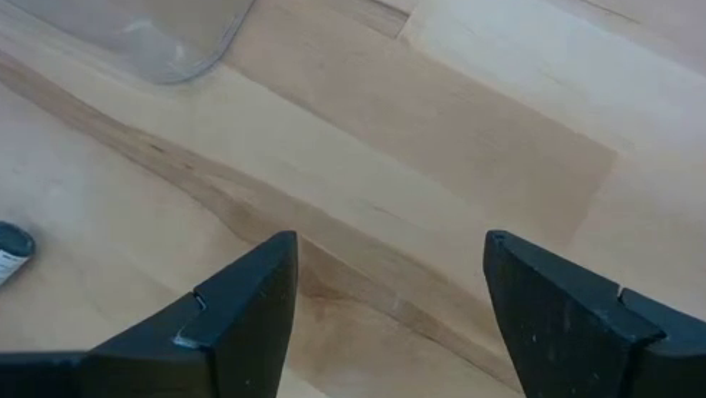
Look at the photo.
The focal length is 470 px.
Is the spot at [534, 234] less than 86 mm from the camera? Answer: No.
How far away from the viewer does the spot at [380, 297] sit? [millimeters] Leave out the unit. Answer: 177
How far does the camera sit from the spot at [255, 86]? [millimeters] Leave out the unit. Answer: 196
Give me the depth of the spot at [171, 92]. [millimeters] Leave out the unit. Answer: 199
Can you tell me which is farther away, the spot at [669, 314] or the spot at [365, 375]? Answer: spot at [365, 375]
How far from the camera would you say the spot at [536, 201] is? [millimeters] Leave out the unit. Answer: 176
